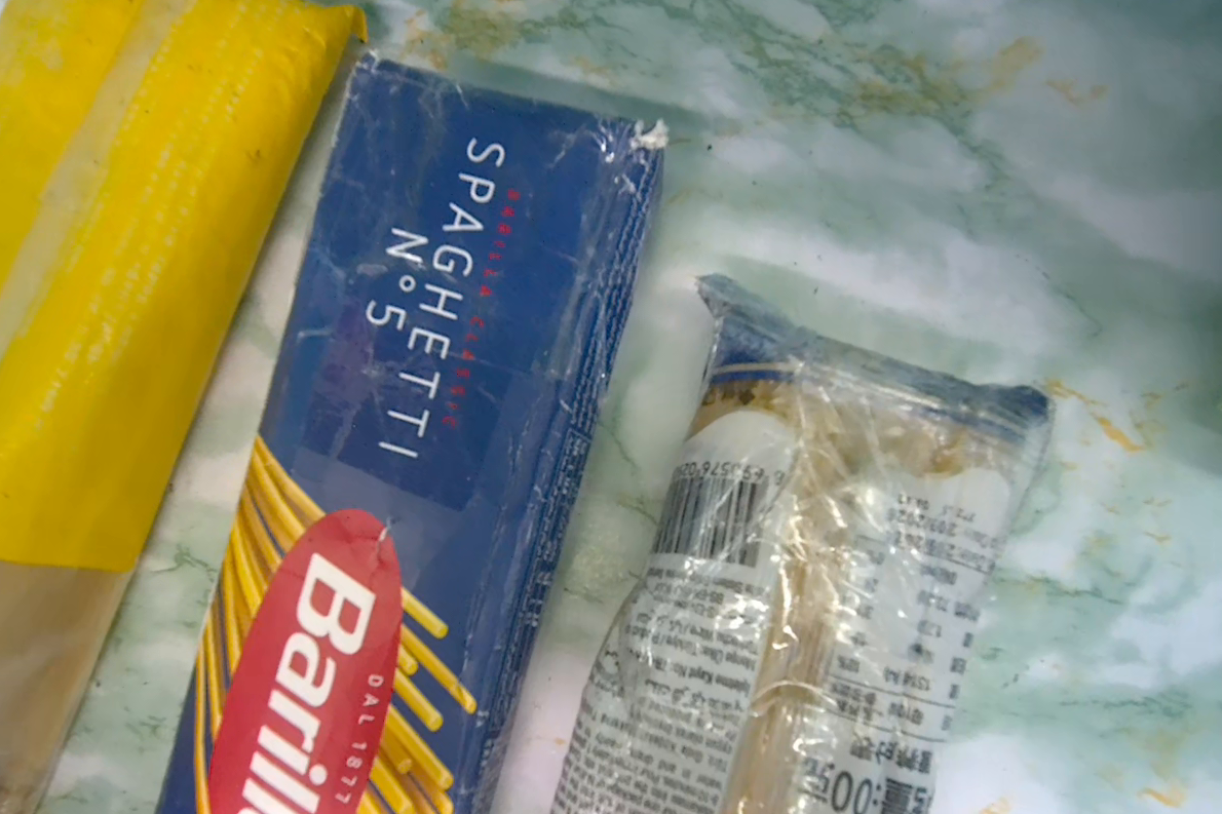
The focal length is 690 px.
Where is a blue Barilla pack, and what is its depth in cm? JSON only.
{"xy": [471, 261], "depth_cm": 15.1}
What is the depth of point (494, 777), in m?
0.161
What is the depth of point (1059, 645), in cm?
16.9
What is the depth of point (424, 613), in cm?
14.6
